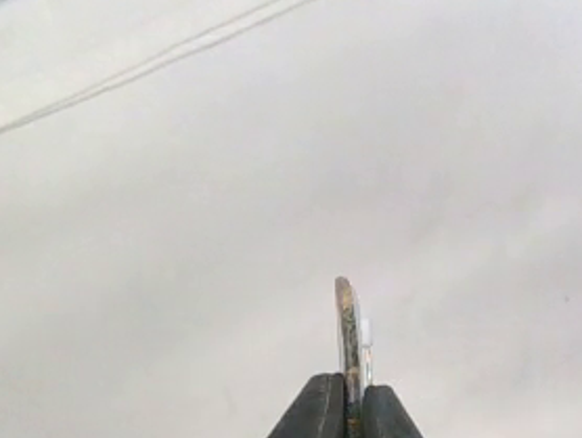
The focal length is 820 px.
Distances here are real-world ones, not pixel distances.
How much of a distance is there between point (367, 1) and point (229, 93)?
94 mm

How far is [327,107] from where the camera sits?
44.4cm

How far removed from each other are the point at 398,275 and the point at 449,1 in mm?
162

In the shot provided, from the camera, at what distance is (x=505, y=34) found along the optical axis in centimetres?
45.8

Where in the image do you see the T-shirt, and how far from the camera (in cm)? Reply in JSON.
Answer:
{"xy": [338, 107], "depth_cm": 44.4}

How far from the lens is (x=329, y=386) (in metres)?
0.139

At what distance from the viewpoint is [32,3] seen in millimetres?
459

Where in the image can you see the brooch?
(350,323)

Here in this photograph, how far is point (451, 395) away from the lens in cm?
39.2

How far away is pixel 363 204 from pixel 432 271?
0.163ft

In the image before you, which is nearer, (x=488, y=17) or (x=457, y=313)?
(x=457, y=313)

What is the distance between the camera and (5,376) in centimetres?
39.7

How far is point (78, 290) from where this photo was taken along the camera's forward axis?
1.351 ft

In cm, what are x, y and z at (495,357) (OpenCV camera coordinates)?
(10.2, 6.9, 39.8)

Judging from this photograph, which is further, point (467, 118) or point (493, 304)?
point (467, 118)

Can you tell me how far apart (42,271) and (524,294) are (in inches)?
9.47

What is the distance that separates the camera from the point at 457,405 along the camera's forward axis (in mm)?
390

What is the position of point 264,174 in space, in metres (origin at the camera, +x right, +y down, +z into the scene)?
(-0.013, -0.022, 0.432)
